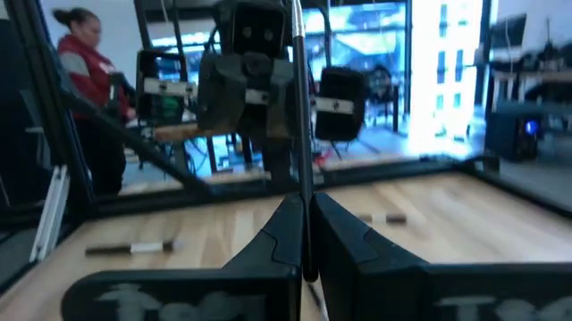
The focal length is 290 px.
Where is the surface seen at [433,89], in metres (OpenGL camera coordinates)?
(2.215, 1.009, -4.280)

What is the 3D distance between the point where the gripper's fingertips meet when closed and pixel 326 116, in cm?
14.3

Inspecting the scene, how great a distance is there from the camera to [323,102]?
236 millimetres

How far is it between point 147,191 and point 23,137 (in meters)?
2.691

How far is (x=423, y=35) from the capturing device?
4126 mm

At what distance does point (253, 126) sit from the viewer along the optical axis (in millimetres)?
235

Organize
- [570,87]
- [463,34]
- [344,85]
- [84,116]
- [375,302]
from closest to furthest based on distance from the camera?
[375,302], [344,85], [84,116], [570,87], [463,34]

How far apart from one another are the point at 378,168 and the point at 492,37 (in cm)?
383.3

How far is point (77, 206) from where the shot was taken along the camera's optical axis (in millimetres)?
505

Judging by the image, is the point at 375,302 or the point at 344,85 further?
the point at 344,85

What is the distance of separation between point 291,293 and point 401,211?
1.533 feet

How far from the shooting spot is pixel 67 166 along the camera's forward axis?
487 millimetres

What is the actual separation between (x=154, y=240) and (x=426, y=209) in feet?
1.403

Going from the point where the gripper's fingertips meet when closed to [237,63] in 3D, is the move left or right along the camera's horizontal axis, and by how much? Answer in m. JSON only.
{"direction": "left", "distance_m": 0.045}

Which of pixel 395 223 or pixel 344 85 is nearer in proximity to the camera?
pixel 344 85

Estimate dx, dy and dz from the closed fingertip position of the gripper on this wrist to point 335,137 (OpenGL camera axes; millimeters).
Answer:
(33, 35, -138)

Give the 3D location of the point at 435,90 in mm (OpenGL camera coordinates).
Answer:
(2240, 995, -4277)

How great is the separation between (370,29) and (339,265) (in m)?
4.733

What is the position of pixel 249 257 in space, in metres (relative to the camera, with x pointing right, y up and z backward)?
(-0.007, -0.021, -0.062)

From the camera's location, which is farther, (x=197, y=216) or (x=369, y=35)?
(x=369, y=35)

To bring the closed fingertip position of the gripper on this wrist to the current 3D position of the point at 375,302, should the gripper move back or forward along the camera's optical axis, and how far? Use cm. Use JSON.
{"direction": "back", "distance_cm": 5.6}

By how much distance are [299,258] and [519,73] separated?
13.119 feet

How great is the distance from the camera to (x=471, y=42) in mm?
4012

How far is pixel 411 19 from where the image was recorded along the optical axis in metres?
4.099

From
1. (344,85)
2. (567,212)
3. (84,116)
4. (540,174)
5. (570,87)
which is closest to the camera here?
(344,85)

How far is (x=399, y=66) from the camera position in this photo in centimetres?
428.6

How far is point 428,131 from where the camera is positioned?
410.5cm
